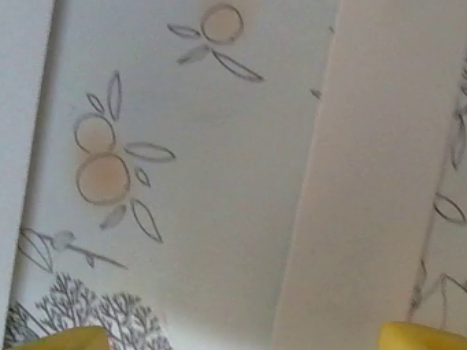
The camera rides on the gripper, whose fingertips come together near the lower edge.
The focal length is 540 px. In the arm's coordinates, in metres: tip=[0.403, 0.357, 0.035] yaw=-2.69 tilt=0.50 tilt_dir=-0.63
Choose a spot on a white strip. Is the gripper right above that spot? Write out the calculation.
White strip: at (384, 160)
Going straight down, the gripper lands at: (263, 318)
Error right in the picture: about 0.025 m
Error up in the picture: about 0.032 m
Picture right, in the arm's axes = (cos(yaw), sin(yaw)) = (cos(-2.69), sin(-2.69)) = (-0.900, -0.436)
Picture up, in the arm's axes = (-sin(yaw), cos(yaw)) = (0.436, -0.900)
Move = error right * picture right + error up * picture up = 0.025 * (-0.900, -0.436) + 0.032 * (0.436, -0.900) = (-0.009, -0.040) m
New position = tip + move = (0.403, 0.357) + (-0.009, -0.040) = (0.394, 0.317) m
Distance to move = sqrt((-0.009)^2 + (-0.040)^2) = 0.041 m
Lined up (within 0.02 m)? 0.041 >= 0.02, so no
